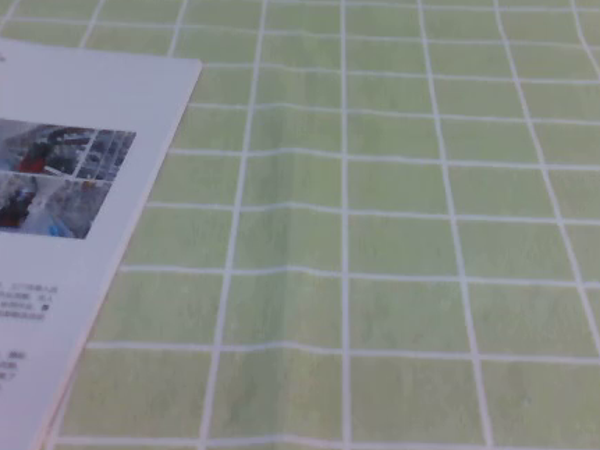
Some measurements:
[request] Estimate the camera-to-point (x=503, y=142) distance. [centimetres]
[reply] 42.6 centimetres
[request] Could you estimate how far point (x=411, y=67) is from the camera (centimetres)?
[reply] 47.8 centimetres
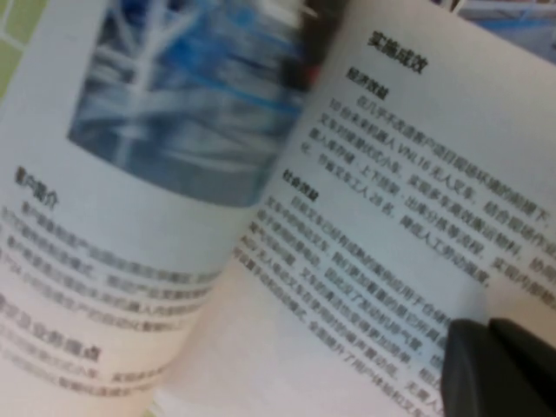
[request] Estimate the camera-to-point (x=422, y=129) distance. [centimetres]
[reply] 13.3 centimetres
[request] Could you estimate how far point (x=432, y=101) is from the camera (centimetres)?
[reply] 13.2 centimetres
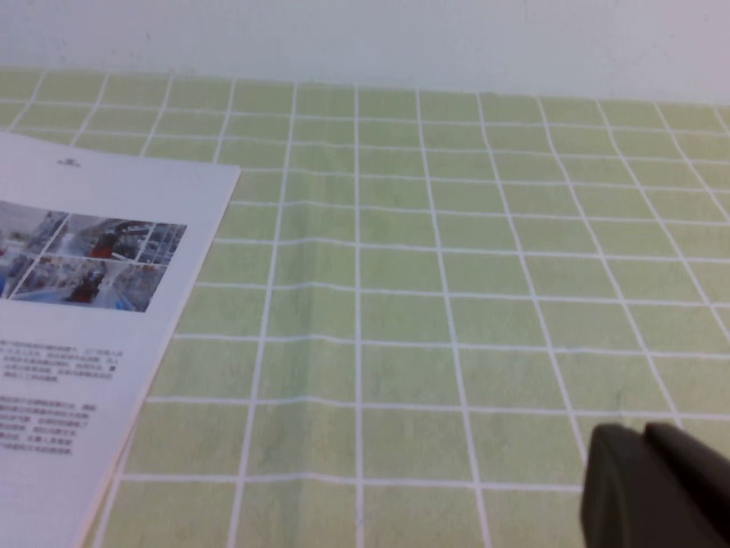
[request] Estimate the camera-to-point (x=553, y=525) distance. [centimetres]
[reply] 28.1 centimetres
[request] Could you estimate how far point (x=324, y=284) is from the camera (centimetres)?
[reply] 38.4 centimetres
